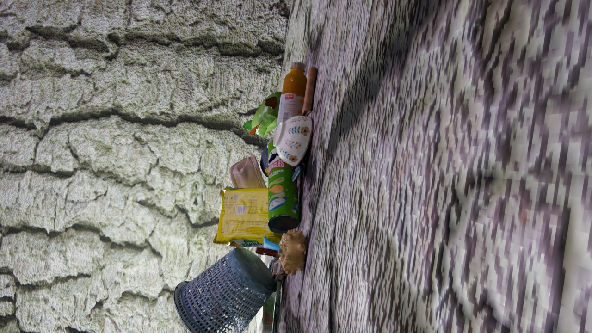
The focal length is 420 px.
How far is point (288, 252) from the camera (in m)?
0.838
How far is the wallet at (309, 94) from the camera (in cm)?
100.0
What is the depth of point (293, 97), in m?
1.065
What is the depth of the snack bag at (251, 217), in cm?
106.9
